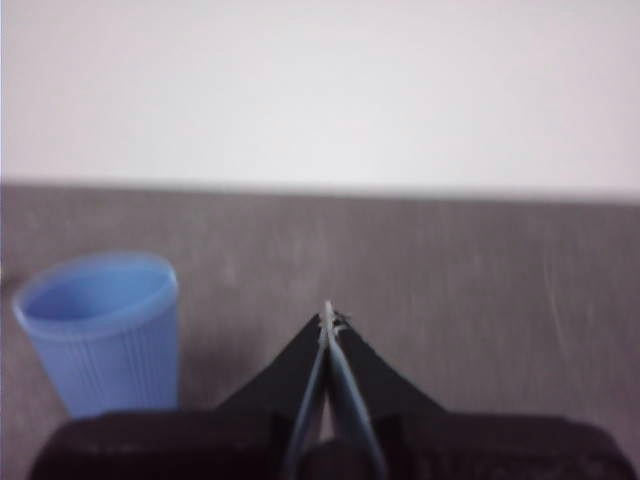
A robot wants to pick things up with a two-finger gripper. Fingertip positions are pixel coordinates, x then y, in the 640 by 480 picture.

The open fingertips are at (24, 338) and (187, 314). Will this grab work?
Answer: Yes

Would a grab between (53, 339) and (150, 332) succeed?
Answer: No

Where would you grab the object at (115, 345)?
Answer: [[20, 344], [186, 322]]

